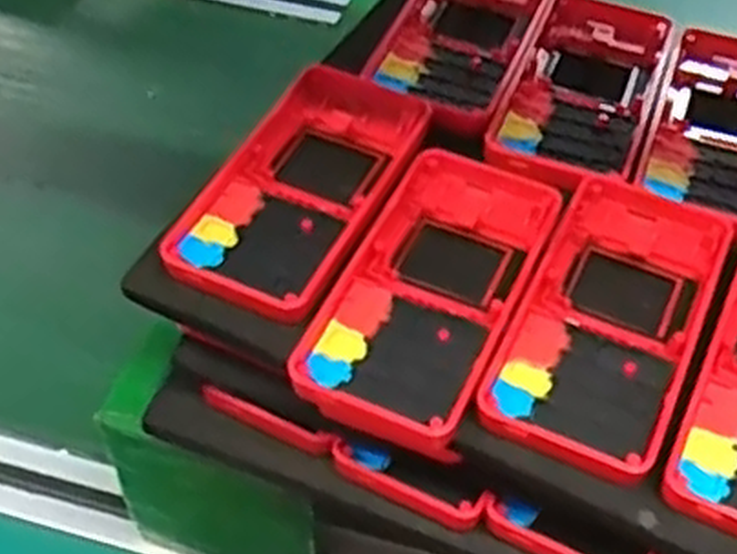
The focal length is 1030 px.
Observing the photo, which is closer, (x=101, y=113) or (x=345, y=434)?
(x=345, y=434)

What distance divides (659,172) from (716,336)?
9.0cm

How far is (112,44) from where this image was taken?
2.591 ft

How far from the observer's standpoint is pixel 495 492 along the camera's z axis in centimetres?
37.6

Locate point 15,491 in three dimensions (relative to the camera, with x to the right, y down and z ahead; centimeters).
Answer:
(-17.6, 10.7, 52.0)

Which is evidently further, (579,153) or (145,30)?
(145,30)

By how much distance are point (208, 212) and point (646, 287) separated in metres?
0.17

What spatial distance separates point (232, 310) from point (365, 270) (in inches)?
2.06

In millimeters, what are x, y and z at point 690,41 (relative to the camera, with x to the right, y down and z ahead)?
(154, -113, 485)

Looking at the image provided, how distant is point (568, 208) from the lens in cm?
40.3

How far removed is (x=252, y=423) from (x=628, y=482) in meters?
0.14

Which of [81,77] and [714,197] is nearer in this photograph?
[714,197]

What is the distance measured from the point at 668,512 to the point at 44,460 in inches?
13.18

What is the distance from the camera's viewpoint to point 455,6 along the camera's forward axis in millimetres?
522

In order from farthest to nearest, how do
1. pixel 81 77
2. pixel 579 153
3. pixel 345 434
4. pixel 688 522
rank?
1. pixel 81 77
2. pixel 579 153
3. pixel 345 434
4. pixel 688 522

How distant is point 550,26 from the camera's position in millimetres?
498

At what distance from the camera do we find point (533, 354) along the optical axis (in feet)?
1.20

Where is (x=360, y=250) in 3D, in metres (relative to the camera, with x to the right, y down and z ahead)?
(-0.003, -0.010, 0.387)

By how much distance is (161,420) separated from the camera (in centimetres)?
41.5

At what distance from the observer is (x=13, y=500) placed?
516 mm

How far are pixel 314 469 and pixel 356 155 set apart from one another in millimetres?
145

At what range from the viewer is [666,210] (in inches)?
16.32

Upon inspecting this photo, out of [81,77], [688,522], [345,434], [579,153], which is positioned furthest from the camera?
[81,77]
